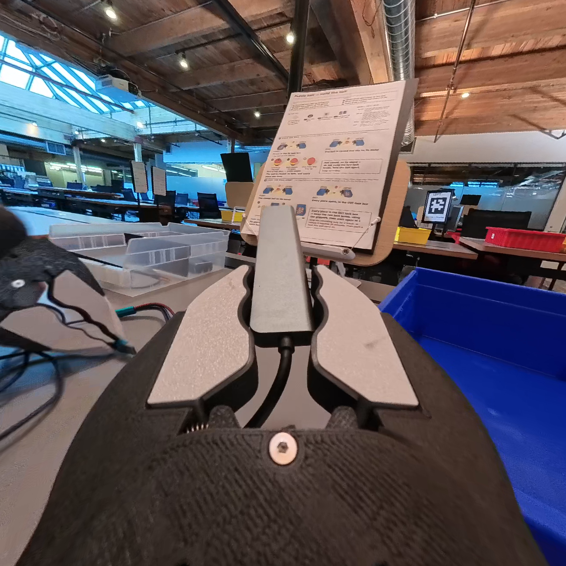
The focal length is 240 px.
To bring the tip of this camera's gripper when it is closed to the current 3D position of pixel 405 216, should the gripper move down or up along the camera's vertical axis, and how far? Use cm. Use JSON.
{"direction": "up", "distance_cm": 54.0}

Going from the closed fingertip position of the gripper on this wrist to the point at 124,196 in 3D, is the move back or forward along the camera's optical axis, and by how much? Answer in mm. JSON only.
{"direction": "forward", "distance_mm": 4636}

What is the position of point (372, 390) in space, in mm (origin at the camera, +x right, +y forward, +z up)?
(25, 65, -30)

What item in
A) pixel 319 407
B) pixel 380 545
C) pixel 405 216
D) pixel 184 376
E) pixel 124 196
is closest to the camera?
pixel 380 545

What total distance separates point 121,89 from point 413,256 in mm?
5501

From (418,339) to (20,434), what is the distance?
428mm

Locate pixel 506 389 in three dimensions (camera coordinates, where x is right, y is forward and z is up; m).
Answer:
(0.246, 0.261, -0.117)

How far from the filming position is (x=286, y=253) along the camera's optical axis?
141 millimetres

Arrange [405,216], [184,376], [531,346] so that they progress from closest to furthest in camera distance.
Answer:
[184,376], [531,346], [405,216]

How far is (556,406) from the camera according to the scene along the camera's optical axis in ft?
0.80

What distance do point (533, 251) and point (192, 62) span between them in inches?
244.26

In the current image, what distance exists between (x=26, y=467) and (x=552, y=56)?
251.74 inches

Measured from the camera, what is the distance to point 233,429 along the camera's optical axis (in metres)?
0.05

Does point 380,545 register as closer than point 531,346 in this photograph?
Yes

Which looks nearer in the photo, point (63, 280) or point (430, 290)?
point (63, 280)

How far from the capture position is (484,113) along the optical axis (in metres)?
4.92

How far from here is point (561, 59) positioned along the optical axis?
349.7cm

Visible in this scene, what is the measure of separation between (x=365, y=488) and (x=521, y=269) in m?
1.89

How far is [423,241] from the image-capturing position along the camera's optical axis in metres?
1.67

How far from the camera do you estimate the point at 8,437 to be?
0.17 meters

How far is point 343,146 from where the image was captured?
1.735ft

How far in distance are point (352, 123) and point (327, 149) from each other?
0.272ft

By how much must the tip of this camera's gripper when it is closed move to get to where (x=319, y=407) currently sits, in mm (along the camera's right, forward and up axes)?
(33, 70, -121)

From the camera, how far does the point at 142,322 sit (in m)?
0.33

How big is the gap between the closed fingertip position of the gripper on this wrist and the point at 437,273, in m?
0.30

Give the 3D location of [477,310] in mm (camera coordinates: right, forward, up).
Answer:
(266, 326, -37)
